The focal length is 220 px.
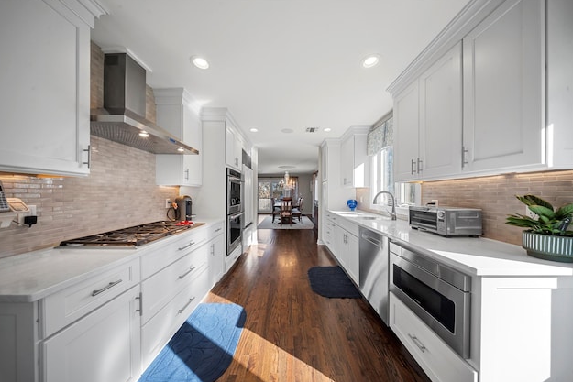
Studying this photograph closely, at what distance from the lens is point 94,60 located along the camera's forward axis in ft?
5.87

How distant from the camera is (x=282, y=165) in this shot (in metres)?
9.31

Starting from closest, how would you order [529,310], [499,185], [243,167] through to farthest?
1. [529,310]
2. [499,185]
3. [243,167]

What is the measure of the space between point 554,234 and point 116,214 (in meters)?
2.99

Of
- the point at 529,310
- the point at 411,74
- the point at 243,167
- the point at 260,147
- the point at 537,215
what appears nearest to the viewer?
the point at 529,310

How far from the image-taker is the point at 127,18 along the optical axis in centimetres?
154

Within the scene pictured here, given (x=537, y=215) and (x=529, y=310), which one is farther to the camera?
(x=537, y=215)

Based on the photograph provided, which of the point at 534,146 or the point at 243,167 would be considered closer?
the point at 534,146

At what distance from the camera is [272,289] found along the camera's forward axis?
2785mm

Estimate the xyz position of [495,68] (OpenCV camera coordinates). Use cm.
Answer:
(119, -70, 126)

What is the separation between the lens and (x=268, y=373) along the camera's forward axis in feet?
4.93

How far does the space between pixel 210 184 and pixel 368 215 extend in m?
2.41

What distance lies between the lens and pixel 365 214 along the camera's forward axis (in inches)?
140

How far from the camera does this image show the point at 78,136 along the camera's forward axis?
133 cm

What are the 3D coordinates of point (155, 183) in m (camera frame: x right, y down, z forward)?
(-1.54, -0.09, 2.57)

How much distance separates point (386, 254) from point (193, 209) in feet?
8.41

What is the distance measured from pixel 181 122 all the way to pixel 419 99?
255 centimetres

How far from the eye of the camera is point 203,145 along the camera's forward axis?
126 inches

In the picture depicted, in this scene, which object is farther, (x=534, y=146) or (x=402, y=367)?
(x=402, y=367)

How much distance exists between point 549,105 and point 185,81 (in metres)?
2.83

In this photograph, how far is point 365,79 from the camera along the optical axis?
233 cm

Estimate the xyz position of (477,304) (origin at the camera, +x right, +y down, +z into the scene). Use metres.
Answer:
(0.91, 0.54, 1.06)

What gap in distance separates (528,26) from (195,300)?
10.2 ft
